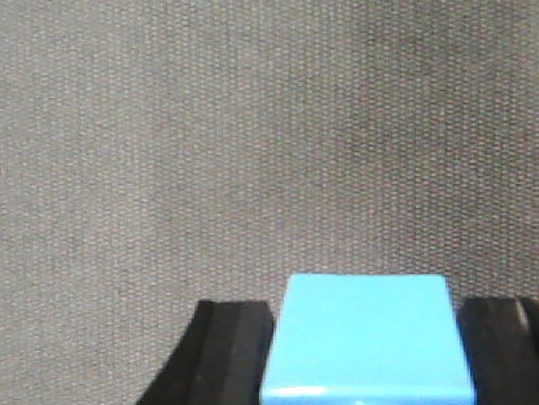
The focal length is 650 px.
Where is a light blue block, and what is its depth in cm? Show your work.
Pixel: (367, 392)
Endpoints: (260, 392), (473, 392)
Span in pixels = 473 - 260 = 213 px
Real span ~ 2.7 cm
Depth = focal length * real span / span in pixels = 650 * 2.7 / 213 = 8.2 cm
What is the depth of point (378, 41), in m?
0.20
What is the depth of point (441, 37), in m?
0.20
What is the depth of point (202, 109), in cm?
20.3
